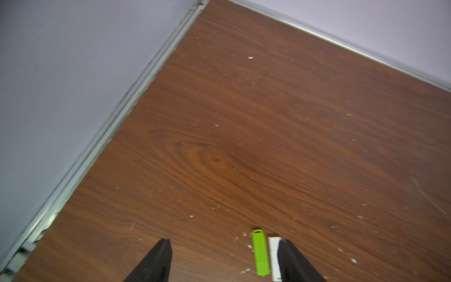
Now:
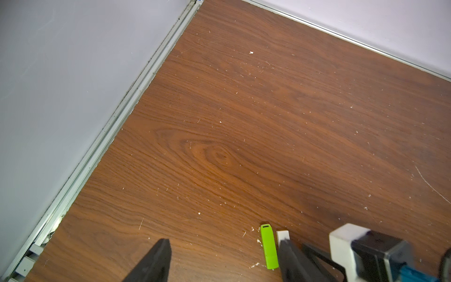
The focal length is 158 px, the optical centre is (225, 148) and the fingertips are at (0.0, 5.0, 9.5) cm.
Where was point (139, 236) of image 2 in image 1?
[131, 237]
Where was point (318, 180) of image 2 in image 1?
[313, 187]
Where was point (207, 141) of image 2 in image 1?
[203, 144]
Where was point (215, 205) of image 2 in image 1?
[207, 208]
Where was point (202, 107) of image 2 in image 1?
[199, 111]
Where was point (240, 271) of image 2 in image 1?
[230, 276]
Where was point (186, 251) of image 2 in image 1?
[177, 254]
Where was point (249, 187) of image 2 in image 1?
[242, 191]
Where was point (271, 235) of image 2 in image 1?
[263, 241]
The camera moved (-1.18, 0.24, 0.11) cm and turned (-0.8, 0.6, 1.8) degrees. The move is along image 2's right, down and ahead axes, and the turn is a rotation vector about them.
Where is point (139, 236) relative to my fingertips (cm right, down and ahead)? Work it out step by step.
In image 1: (131, 237)
Lens distortion: small
With the camera's turn undone = (131, 237) rotated by (0.8, -0.6, -1.8) degrees = (132, 238)
Parallax in x = 132 - 139 = -7 px, too small to triangulate
Depth by eye ~ 23.8 cm
Right of the camera ~ -12.9 cm
Down from the camera ~ 12.4 cm
Offset = (right, down, depth) - fingertips = (-12.9, 12.4, 23.8) - (0.0, 5.0, 9.5) = (-12.9, 7.4, 14.3) cm
If I closed now, would that point be between the fingertips? no
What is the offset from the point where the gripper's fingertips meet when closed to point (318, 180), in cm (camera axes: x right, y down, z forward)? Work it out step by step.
In image 1: (313, 187)
Lens distortion: small
With the camera's turn undone = (313, 187) rotated by (0.8, -0.6, -1.8) degrees = (312, 182)
Parallax in x = 312 - 318 = -6 px, too small to triangulate
Depth by eye ~ 28.2 cm
Right of the camera ~ 16.7 cm
Down from the camera ~ 5.3 cm
Offset = (right, down, depth) - fingertips = (16.7, 5.3, 28.2) - (0.0, 5.0, 9.5) = (16.7, 0.3, 18.7) cm
If I closed now, would that point be between the fingertips? no
